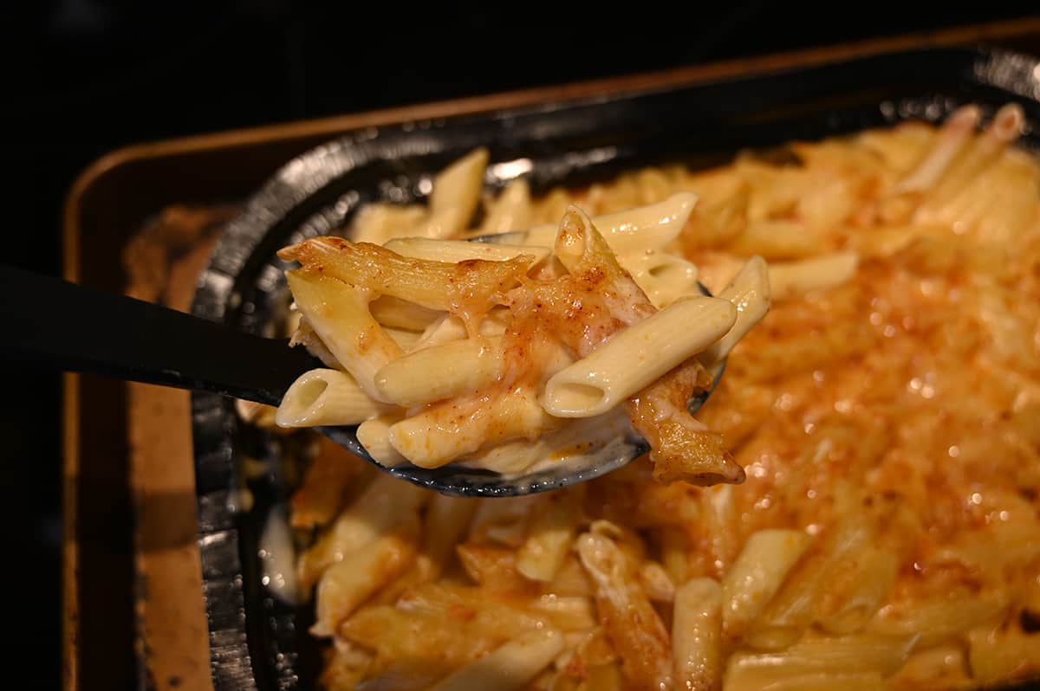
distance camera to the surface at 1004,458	30.2 cm
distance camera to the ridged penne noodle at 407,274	24.2 cm
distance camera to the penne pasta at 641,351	23.3 cm
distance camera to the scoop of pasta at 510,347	23.9 cm
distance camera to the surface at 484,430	23.9 cm
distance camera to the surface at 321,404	24.2 cm
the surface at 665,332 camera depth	23.5 cm
